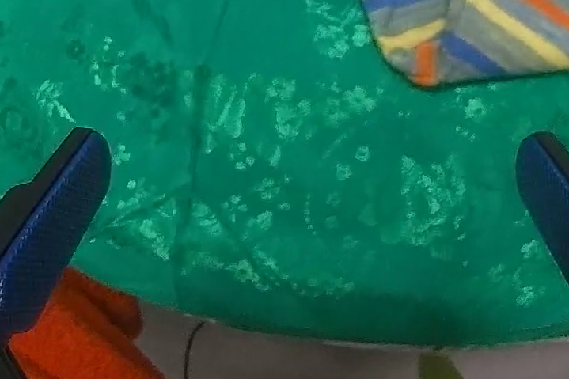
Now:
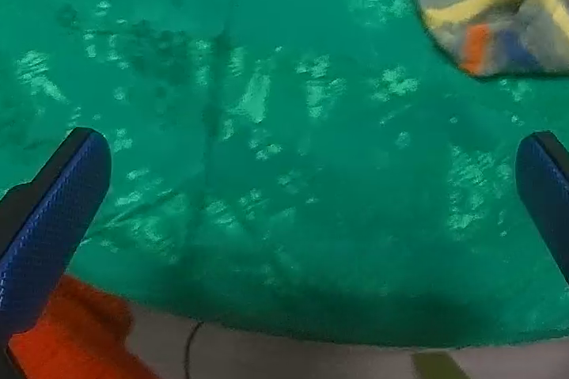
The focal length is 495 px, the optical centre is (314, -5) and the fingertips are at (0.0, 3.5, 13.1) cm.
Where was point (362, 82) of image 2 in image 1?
[325, 103]
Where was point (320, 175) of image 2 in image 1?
[290, 183]
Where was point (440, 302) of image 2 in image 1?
[403, 300]
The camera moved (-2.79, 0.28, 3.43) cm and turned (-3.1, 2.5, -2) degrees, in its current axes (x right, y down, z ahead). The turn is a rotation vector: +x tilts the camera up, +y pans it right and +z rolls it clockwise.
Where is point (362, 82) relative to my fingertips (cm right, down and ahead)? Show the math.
Same point in image 1: (325, 103)
Lens distortion: small
With the camera's turn undone = (325, 103) rotated by (3.1, -2.5, 2) degrees = (300, 75)
Shift in x = 300 - 362 = -62 px
Pixels from centre = 300 - 314 = -14 px
Depth = (focal length * move right - pixels from centre * move ahead) / shift = (495 * (-2.79) - (-14) * 3.43) / (-62) = (-1381.05 - (-48.02)) / (-62) = -1333.03 / (-62) = 21.5 cm
Right of the camera = (x - centre x) * depth / focal length = (362 - 314) * 21.5 / 495 = 2.1 cm
Down from the camera = (y - centre y) * depth / focal length = (82 - (-5)) * 21.5 / 495 = 3.8 cm
From the fingertips = (right, down, depth) - fingertips = (2.1, 3.8, 21.5) - (0.0, 3.5, 13.1) = (2.1, 0.3, 8.4) cm
Would closing now pinch that exact spot? no
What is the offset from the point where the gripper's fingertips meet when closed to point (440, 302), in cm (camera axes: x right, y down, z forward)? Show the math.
Same point in image 1: (403, 300)
Lens distortion: too large to triangulate
Depth by eye: about 18.1 cm
Right of the camera: about 5.5 cm
Down from the camera: about 13.5 cm
From the fingertips = (right, down, depth) - fingertips = (5.5, 13.5, 18.1) - (0.0, 3.5, 13.1) = (5.5, 10.0, 5.0) cm
Would closing now pinch that exact spot? no
